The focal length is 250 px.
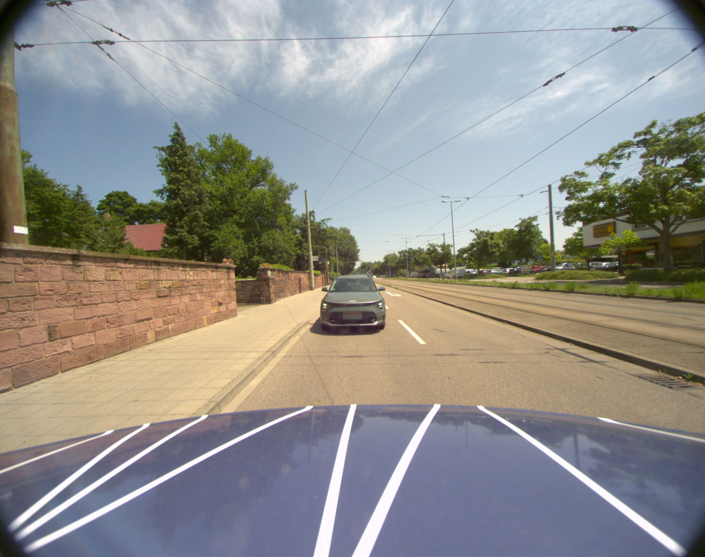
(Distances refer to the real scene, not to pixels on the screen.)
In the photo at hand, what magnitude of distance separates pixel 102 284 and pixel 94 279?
0.15m

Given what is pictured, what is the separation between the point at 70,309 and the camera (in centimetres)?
402

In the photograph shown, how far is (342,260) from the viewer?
250ft

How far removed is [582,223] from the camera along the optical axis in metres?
19.4

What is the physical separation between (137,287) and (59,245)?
3828 centimetres

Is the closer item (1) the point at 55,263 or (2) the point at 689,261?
(1) the point at 55,263

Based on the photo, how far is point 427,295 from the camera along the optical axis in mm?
17956

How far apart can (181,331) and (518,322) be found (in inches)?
383

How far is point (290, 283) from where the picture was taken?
1866 centimetres

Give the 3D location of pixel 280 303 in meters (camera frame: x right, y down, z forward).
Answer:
(-4.49, 1.34, 15.22)

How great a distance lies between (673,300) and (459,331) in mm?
8520

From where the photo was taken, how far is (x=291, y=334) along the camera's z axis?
6.67 m

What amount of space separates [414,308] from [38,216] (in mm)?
37690

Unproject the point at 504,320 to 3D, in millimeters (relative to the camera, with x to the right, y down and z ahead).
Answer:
(4913, 1276, 8068)

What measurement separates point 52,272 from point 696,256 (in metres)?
46.6

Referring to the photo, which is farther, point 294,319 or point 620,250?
point 620,250

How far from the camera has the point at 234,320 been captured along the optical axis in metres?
9.28

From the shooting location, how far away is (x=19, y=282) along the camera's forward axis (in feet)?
11.3

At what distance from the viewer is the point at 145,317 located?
213 inches

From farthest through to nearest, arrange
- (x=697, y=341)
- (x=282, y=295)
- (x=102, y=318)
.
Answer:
(x=282, y=295), (x=697, y=341), (x=102, y=318)

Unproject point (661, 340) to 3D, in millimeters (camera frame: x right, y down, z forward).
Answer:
(6520, 1241, 5242)

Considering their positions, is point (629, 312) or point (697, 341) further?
point (629, 312)

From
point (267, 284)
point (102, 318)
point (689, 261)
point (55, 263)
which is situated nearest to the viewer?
point (55, 263)
